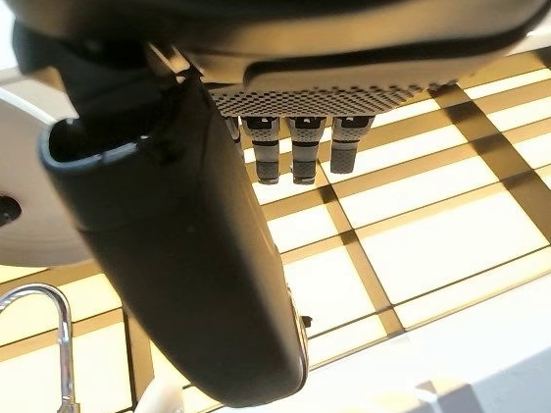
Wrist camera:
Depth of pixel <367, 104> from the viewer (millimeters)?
86 millimeters or so.
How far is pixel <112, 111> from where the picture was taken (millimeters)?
I'd estimate 48 millimeters.
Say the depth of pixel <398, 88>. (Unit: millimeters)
73 millimeters, roughly.
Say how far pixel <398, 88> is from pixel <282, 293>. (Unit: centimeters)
Roughly 6.0 centimeters.
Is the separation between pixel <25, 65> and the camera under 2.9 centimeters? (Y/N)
N
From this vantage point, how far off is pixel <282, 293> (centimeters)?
Close to 8.2 centimeters.
